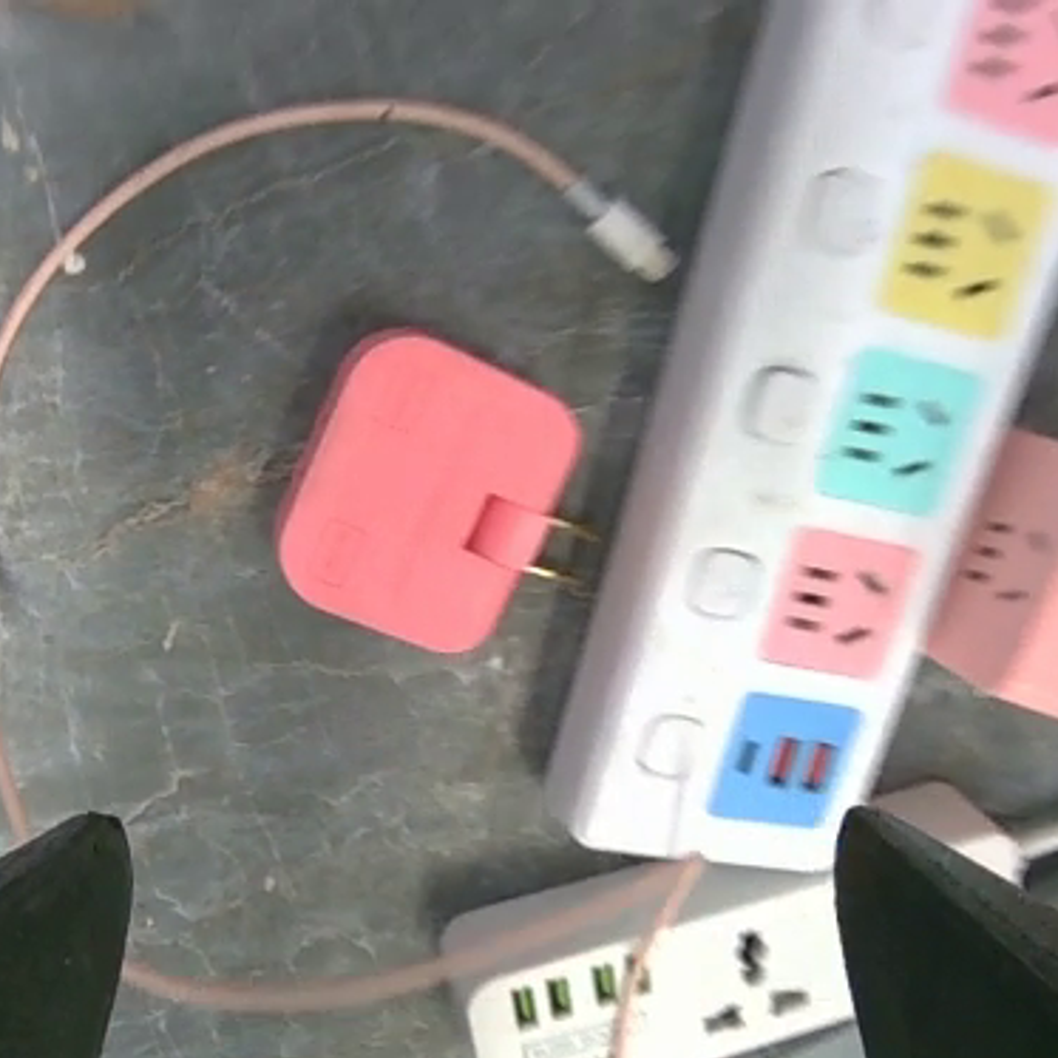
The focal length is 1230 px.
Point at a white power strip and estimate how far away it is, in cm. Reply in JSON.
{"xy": [928, 114], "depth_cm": 25.5}
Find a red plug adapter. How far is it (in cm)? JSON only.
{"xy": [443, 446], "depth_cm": 27.0}
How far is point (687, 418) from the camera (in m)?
0.272
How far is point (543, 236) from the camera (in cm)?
27.5
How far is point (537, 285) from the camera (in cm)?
27.9
